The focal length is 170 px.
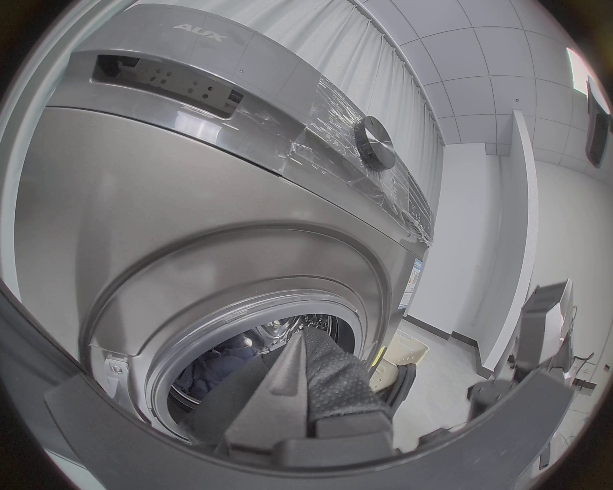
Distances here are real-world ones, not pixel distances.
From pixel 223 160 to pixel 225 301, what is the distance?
103mm

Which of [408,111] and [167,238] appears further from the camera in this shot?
[408,111]

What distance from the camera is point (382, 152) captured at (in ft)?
0.47

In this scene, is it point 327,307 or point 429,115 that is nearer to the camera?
point 327,307

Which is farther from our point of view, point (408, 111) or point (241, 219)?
point (408, 111)

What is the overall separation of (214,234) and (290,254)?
65 mm

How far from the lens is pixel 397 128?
1124 millimetres

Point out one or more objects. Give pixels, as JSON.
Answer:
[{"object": "cloth", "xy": [332, 383]}]

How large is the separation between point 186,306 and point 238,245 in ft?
0.21

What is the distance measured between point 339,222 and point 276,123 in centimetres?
9.9

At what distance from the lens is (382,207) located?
0.18 metres

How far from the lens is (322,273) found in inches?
6.65

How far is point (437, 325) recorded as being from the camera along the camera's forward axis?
1745 millimetres

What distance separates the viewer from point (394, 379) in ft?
1.47

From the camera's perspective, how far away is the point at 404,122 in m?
1.19

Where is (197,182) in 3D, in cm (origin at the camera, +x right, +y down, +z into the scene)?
(-6.5, -3.7, 8.5)

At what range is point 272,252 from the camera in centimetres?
13.4

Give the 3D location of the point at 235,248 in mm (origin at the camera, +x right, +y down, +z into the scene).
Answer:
(-51, 3, 117)
